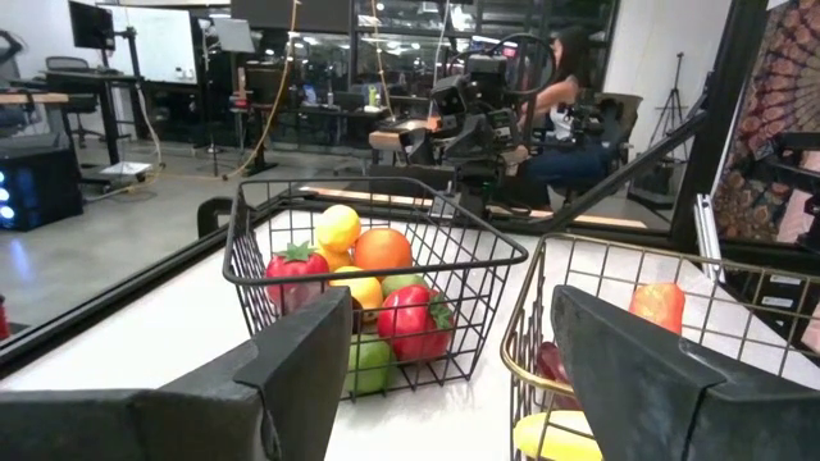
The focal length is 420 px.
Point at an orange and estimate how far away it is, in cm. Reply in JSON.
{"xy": [382, 250], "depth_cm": 44.7}
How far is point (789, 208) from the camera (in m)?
0.711
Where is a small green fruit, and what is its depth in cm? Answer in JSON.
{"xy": [372, 379], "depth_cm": 33.8}
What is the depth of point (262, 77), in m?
4.375
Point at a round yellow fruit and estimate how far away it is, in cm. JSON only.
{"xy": [340, 224], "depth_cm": 46.6}
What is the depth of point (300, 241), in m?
0.649
